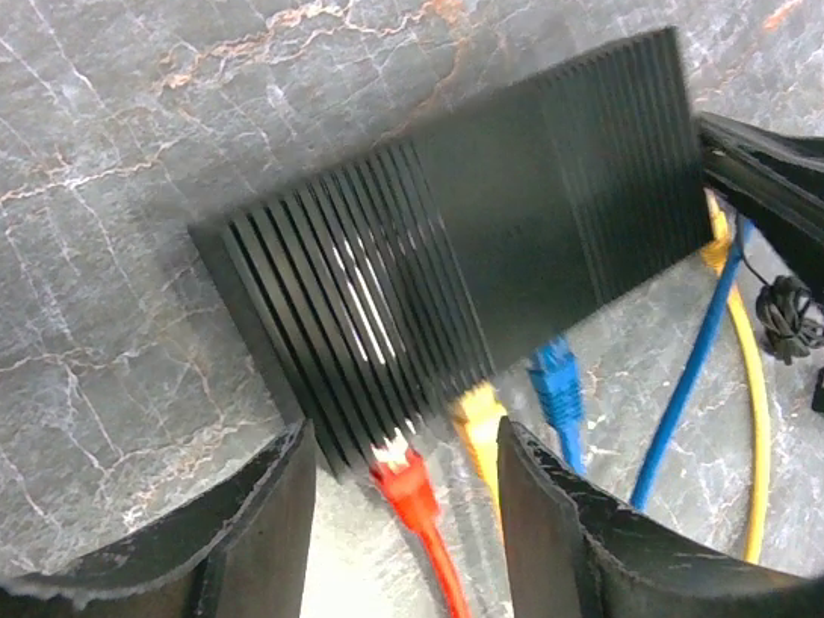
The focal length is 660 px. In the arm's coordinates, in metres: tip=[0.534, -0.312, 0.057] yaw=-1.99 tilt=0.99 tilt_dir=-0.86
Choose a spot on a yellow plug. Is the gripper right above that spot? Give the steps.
Yellow plug: at (473, 416)
Where the gripper would land: (371, 427)
Error right in the picture ≈ 0.041 m
Error up in the picture ≈ 0.000 m
Picture right, in the arm's axes = (cos(yaw), sin(yaw)) = (cos(-1.99), sin(-1.99)) = (-0.407, -0.913)
Picture up, in the arm's axes = (-sin(yaw), cos(yaw)) = (0.913, -0.407)
Move = error right × picture right + error up × picture up = 0.041 × (-0.407, -0.913) + 0.000 × (0.913, -0.407) = (-0.017, -0.037) m
Goal = tip + move = (0.534, -0.312) + (-0.017, -0.037) = (0.517, -0.349) m
Length of the move = √((-0.017)² + (-0.037)²) = 0.041 m
Lined up (within 0.02 m)? 0.041 ≥ 0.02, so no
